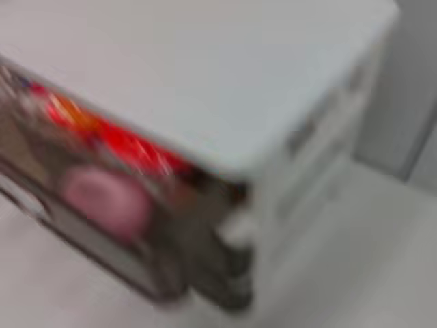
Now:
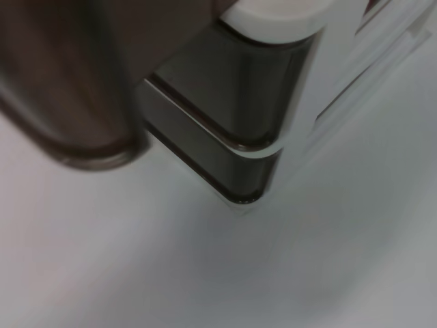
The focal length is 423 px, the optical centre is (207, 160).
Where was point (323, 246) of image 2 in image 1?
out of view
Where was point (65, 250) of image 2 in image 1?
out of view
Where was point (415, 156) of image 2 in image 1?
[351, 290]
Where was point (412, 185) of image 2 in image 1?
[353, 311]
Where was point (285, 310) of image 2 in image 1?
out of view
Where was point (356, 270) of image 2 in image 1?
out of view
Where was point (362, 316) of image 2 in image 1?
out of view
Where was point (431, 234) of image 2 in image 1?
out of view
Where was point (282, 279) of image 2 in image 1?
out of view
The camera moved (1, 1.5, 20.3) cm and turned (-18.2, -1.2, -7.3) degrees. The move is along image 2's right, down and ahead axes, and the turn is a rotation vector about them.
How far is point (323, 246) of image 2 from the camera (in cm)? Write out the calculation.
In image 1: out of view, so can't triangulate
Depth ≈ 31.9 cm
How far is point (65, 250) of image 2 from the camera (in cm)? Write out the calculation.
In image 1: out of view, so can't triangulate
Depth ≈ 30.9 cm
